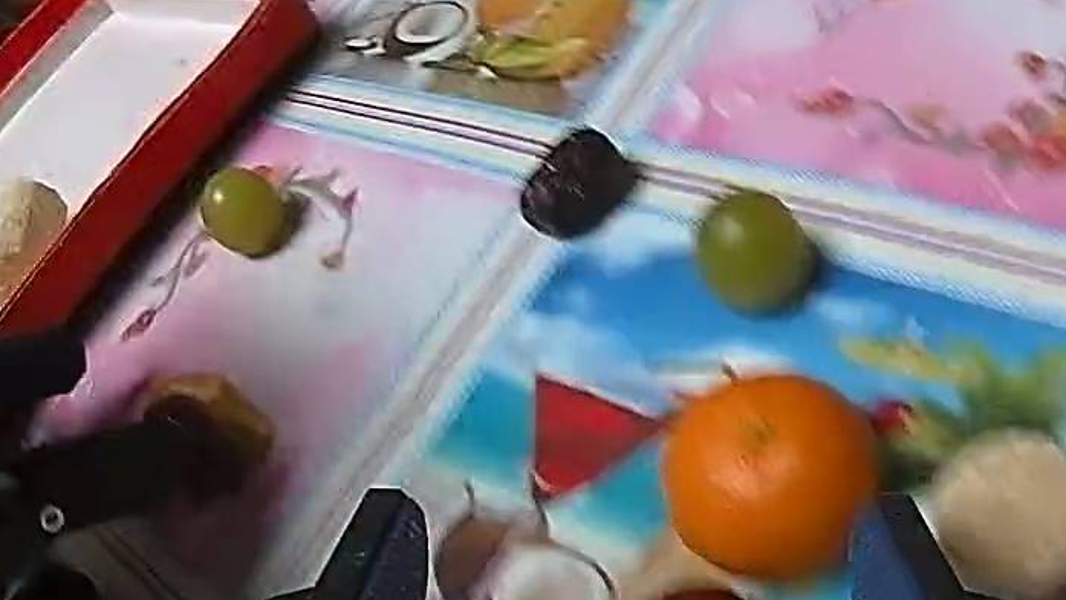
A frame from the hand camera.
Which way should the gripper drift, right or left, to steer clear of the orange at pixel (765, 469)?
left

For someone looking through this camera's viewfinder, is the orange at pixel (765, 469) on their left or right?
right

